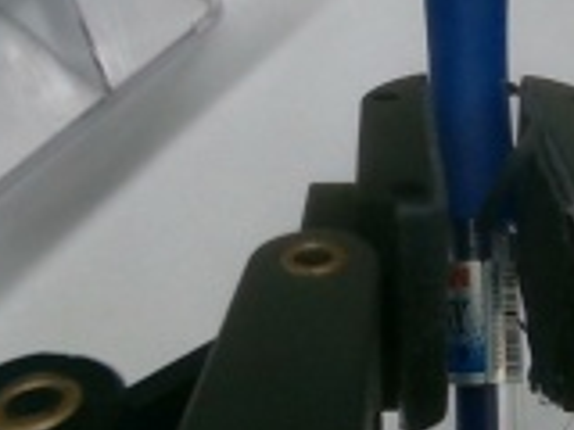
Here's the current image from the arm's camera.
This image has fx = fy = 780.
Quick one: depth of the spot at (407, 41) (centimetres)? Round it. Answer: 22 cm
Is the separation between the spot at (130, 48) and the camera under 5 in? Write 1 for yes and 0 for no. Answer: 0
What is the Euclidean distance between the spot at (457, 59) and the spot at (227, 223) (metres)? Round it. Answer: 0.11 m
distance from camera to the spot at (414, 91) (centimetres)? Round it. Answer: 10 cm
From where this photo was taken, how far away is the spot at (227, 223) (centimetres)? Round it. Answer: 19 cm
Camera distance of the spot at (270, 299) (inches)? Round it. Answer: 3 in
